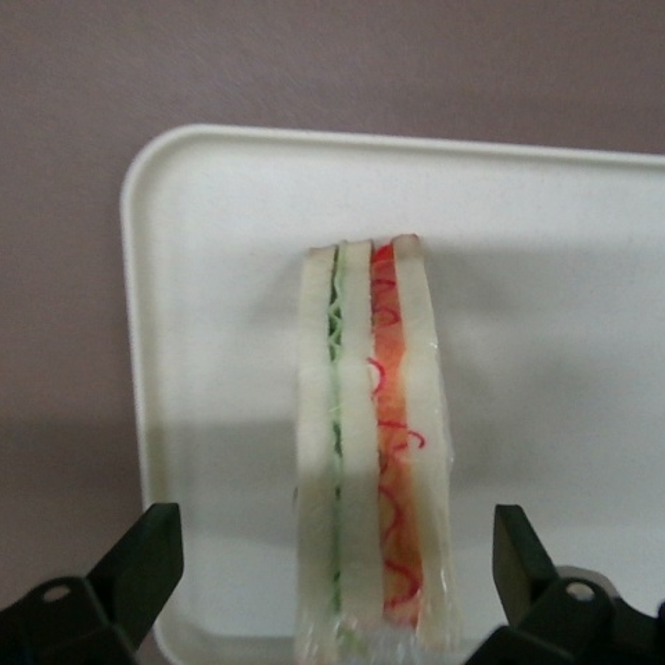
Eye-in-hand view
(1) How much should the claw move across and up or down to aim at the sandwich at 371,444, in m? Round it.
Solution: Right 0.01 meters and up 0.02 meters.
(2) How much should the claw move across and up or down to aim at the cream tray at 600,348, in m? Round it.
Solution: Right 0.11 meters and up 0.03 meters.
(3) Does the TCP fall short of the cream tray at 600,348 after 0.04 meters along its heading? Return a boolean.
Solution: True
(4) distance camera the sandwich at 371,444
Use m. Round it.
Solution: About 0.15 meters.
